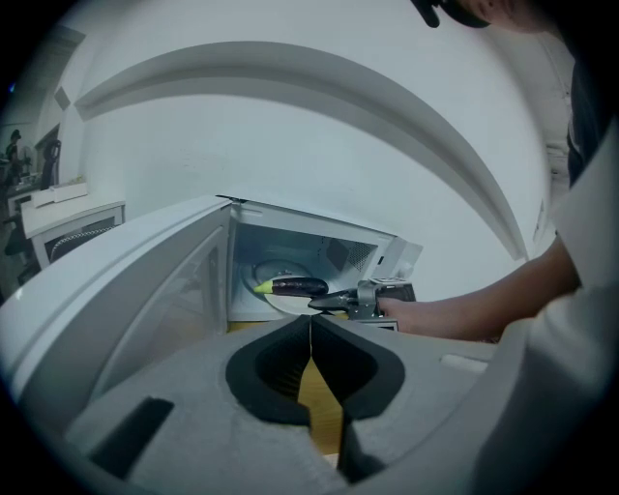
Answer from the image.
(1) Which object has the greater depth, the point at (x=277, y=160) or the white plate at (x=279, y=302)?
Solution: The point at (x=277, y=160) lies farther out.
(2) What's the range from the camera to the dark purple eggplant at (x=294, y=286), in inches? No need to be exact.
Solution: Somewhere near 12 in.
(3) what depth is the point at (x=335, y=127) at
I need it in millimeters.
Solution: 464 mm from the camera.
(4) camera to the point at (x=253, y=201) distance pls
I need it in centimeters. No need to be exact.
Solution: The camera is 18 cm from the point at (x=253, y=201).
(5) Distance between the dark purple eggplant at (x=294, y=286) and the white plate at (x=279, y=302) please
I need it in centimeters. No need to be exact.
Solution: Around 5 cm.
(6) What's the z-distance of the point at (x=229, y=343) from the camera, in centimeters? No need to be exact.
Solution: That's 6 cm.
